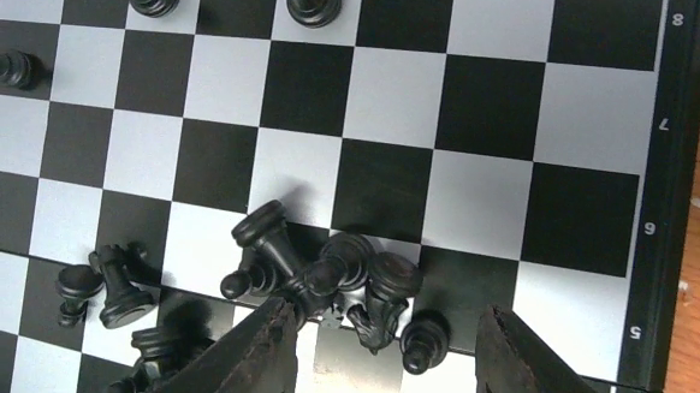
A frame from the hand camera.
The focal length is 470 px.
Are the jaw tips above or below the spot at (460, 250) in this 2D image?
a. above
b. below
b. below
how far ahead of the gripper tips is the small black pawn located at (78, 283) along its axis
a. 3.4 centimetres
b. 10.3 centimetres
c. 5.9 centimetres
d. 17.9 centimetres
c. 5.9 centimetres
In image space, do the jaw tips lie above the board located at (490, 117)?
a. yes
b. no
b. no
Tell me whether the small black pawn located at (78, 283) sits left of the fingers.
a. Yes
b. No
a. Yes
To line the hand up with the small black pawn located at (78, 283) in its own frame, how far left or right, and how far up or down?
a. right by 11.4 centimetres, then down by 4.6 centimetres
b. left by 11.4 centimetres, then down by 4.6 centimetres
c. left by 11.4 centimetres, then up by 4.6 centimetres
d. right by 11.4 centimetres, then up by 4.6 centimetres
b. left by 11.4 centimetres, then down by 4.6 centimetres
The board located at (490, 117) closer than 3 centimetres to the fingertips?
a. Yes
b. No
b. No
